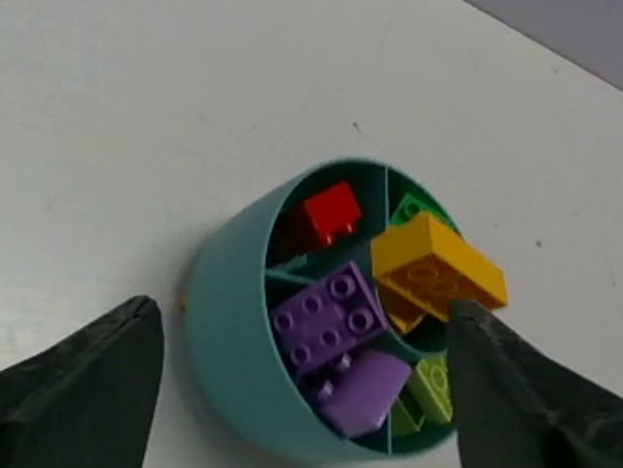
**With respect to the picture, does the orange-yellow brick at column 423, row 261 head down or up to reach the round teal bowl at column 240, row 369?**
down

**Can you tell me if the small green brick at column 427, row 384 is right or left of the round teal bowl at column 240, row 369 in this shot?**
right

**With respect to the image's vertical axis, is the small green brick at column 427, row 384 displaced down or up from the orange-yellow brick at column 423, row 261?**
down

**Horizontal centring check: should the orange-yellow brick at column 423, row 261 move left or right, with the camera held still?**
left

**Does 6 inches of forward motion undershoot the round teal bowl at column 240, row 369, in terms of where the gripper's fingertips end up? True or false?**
false

